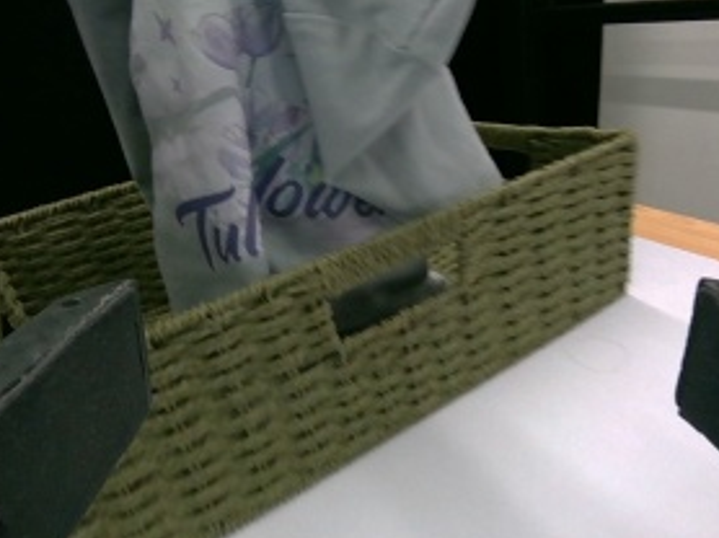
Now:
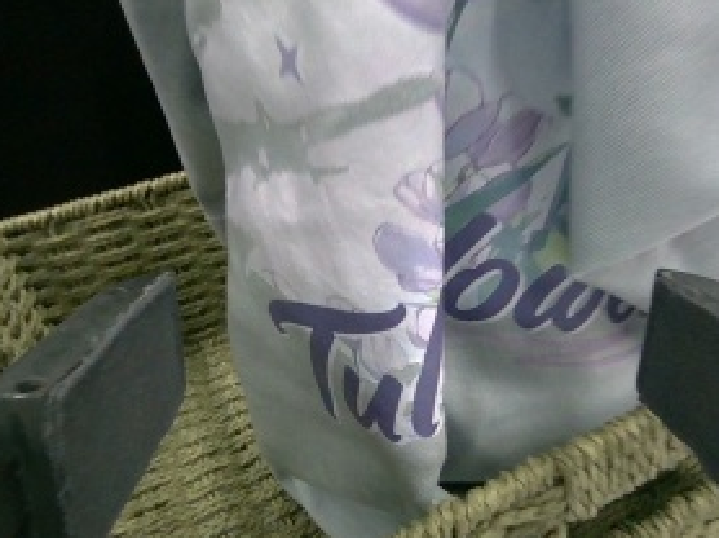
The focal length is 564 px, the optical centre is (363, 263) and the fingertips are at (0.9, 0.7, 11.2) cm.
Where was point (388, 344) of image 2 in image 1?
[230, 208]
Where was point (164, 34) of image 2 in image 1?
[118, 80]
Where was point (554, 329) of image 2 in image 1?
[327, 218]
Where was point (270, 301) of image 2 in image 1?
[176, 207]
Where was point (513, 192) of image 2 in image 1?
[292, 145]
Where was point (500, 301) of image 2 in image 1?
[295, 203]
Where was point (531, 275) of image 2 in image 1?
[309, 188]
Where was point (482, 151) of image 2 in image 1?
[273, 125]
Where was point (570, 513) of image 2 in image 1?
[325, 290]
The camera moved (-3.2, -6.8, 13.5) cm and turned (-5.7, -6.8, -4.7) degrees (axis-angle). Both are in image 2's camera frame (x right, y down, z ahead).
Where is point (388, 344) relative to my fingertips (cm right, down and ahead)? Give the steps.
Match in image 1: (230, 208)
Lens distortion: small
Corrected for the turn = (230, 208) rotated by (5.7, 6.8, 4.7) degrees = (305, 144)
Parallax in y = 144 − 344 = -200 px
Pixels from centre = 144 − 263 = -119 px
Depth = (focal length × move down − pixels from centre × move ahead) / parallax = (564 × (-6.8) − (-119) × 13.5) / (-200) = (-3835.2 − (-1606.5)) / (-200) = -2228.7 / (-200) = 11.1 cm
Right of the camera = (x − centre x) × depth / focal length = (388 − 363) × 11.1 / 564 = 0.5 cm
Down from the camera = (y − centre y) × depth / focal length = (344 − 263) × 11.1 / 564 = 1.6 cm
Offset = (right, down, depth) − fingertips = (0.5, 1.6, 11.1) − (0.9, 0.7, 11.2) = (-0.4, 0.9, -0.1) cm
Between the fingers? yes
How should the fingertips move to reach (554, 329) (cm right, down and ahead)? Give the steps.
Match in image 1: (327, 218)
Lens distortion: small
Corrected for the turn = (327, 218) rotated by (5.7, 6.8, 4.7) degrees = (400, 161)
Parallax in y = 161 − 329 = -168 px
Pixels from centre = 161 − 263 = -102 px
Depth = (focal length × move down − pixels from centre × move ahead) / parallax = (564 × (-6.8) − (-102) × 13.5) / (-168) = (-3835.2 − (-1377)) / (-168) = -2458.2 / (-168) = 14.6 cm
Right of the camera = (x − centre x) × depth / focal length = (554 − 363) × 14.6 / 564 = 4.9 cm
Down from the camera = (y − centre y) × depth / focal length = (329 − 263) × 14.6 / 564 = 1.7 cm
Offset = (right, down, depth) − fingertips = (4.9, 1.7, 14.6) − (0.9, 0.7, 11.2) = (4.0, 1.0, 3.4) cm
Between the fingers? no
